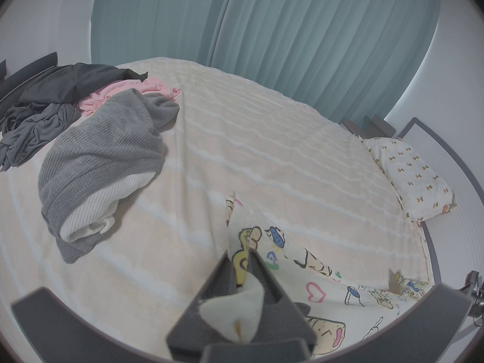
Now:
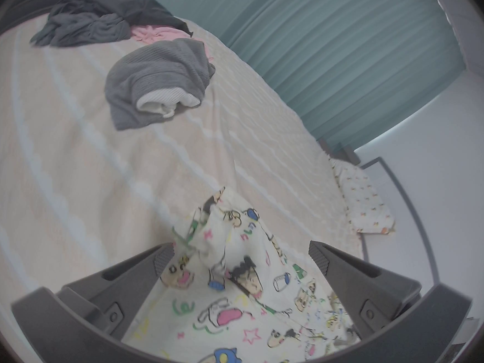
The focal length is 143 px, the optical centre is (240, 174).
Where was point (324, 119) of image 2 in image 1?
[339, 97]
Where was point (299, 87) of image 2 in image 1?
[299, 73]
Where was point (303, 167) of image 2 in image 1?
[337, 179]
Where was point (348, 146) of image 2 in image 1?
[376, 117]
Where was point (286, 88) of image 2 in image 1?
[285, 80]
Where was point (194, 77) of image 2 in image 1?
[118, 155]
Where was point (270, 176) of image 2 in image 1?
[289, 238]
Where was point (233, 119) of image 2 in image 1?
[215, 167]
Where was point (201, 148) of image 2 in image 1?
[159, 260]
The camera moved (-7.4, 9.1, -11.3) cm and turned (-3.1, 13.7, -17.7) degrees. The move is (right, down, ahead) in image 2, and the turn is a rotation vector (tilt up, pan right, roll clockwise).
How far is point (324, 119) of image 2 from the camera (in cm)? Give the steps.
In image 1: (339, 97)
Lens distortion: too large to triangulate
Depth by eye ~ 128.9 cm
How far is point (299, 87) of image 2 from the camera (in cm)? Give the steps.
In image 1: (299, 73)
Lens distortion: too large to triangulate
Depth by eye ~ 114.4 cm
